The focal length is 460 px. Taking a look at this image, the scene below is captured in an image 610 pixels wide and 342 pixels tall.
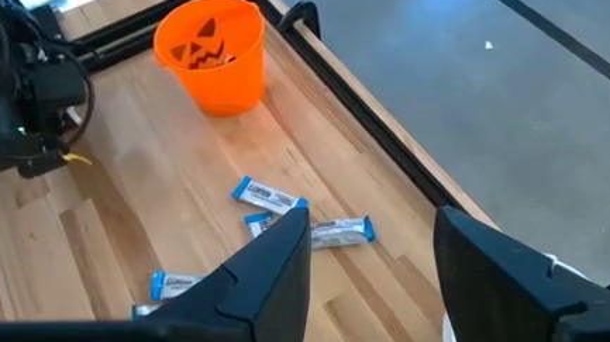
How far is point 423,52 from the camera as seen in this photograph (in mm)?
1877

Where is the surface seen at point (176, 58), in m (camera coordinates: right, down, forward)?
(-0.181, -0.161, 0.656)

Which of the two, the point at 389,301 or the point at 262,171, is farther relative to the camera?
the point at 262,171

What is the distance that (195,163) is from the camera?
2.102 feet

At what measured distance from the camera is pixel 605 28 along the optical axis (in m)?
1.84

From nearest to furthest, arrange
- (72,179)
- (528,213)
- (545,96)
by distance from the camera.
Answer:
(72,179) < (528,213) < (545,96)

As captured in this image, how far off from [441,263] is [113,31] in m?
0.81

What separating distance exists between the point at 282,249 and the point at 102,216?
1.941 ft

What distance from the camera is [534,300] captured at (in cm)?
6.2

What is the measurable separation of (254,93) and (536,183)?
1226mm

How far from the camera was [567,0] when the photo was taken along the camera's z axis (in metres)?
1.95

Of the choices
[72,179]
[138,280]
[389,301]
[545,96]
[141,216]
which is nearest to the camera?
[389,301]

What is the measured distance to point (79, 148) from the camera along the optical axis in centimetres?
67.4

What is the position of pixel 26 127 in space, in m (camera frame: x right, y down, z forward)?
(-0.336, -0.054, 0.571)

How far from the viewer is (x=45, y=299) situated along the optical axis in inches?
22.13

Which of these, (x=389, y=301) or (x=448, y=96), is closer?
(x=389, y=301)

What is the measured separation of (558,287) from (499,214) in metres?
1.54

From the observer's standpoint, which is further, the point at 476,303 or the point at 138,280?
the point at 138,280

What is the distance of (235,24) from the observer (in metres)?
0.67

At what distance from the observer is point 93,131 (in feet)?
2.25

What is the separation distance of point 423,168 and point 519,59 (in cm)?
149.0

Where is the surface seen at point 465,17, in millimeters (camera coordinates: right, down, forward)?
(719, -686, 1961)

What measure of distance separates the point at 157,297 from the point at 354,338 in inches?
8.91
